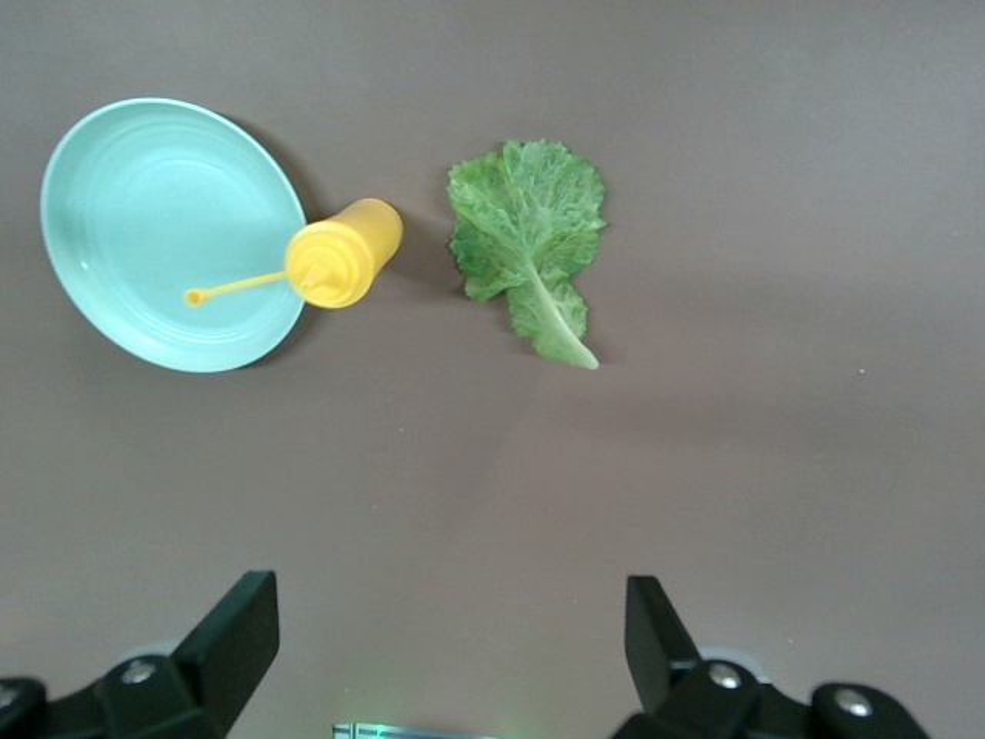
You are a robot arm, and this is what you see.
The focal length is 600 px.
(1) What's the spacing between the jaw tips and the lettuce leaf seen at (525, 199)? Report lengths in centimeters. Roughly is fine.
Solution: 32
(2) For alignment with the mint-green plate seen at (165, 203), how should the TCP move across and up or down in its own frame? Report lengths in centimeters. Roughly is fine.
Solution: left: 23, up: 15
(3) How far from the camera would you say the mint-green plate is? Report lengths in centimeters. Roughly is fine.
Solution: 44
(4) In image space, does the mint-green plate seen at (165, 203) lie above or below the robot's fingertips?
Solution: above
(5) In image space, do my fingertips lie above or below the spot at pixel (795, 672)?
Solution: above
